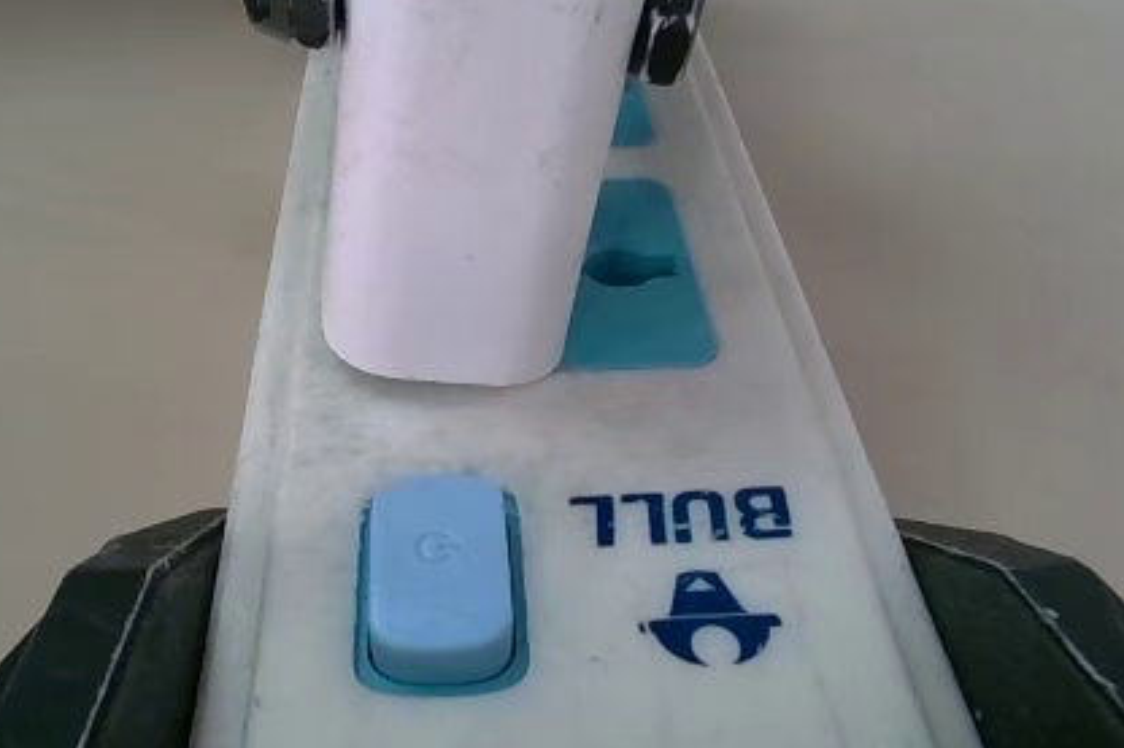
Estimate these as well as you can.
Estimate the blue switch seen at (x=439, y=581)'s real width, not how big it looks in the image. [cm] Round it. ~1 centimetre.
